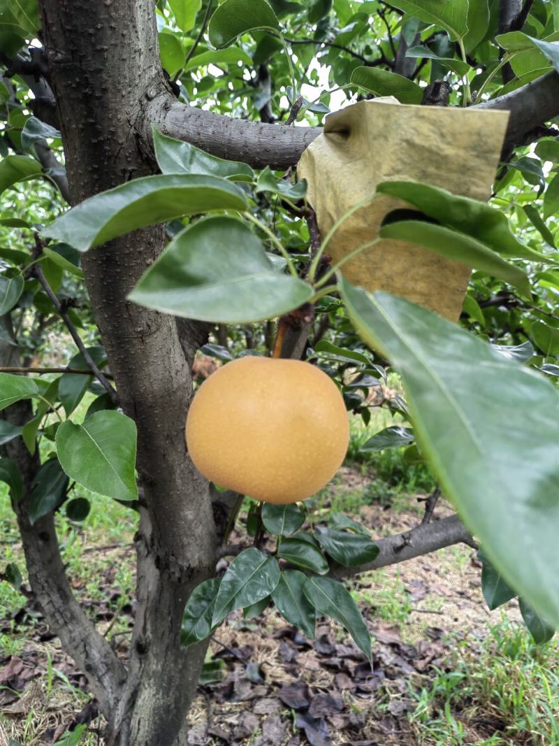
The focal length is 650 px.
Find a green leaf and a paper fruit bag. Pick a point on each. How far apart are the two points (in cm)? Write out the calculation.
Green leaf: at (143, 208), depth ≈ 32.0 cm
Paper fruit bag: at (400, 157), depth ≈ 36.3 cm
Difference across the image ≈ 14.0 cm
Depth difference = 36.3 − 32.0 = 4.3 cm
Total distance = √(difference across the image² + depth difference²) = √(14.0² + 4.3²) = 14.6 cm
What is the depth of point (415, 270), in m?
0.387
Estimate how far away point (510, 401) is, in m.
0.288
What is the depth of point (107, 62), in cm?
46.3
